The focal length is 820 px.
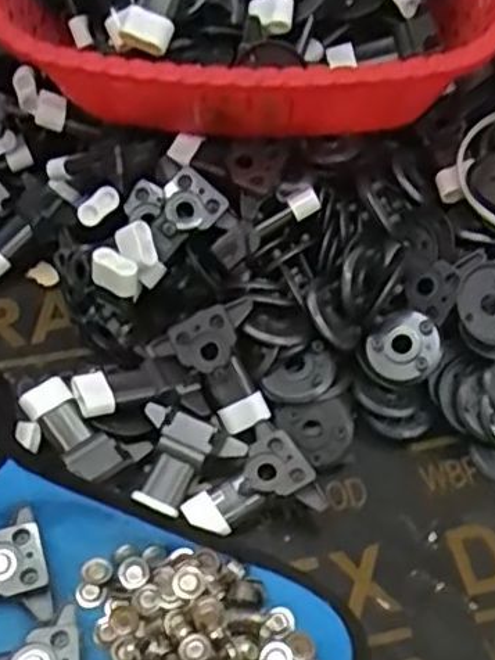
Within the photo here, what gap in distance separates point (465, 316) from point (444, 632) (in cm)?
16.1

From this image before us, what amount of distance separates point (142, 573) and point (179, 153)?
238 mm

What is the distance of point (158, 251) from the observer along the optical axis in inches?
18.56

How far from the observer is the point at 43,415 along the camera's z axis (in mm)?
429

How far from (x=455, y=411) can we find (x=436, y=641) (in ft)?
0.41

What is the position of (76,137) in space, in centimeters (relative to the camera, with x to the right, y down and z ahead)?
(-10.2, -11.3, 50.8)

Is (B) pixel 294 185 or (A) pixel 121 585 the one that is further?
(B) pixel 294 185

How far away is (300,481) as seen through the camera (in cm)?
40.4

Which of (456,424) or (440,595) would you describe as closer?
(440,595)

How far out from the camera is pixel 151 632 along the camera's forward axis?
0.37 meters

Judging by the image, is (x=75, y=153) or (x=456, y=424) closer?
(x=456, y=424)

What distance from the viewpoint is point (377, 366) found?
437mm

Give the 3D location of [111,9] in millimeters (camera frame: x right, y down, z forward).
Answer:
(-72, -170, 460)

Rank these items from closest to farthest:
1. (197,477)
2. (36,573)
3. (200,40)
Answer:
(36,573), (197,477), (200,40)

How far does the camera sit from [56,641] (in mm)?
349

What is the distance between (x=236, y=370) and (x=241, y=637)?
0.450 feet

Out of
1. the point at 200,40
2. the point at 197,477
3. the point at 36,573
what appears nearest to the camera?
the point at 36,573

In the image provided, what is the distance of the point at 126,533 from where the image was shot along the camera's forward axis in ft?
1.31

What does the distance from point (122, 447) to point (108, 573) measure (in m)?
0.07

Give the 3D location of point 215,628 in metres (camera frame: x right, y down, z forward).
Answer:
(-0.015, 0.137, 0.364)

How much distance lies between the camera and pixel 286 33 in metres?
0.47

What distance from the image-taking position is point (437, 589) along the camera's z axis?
0.40 meters

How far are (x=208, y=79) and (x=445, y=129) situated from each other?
15.0 cm
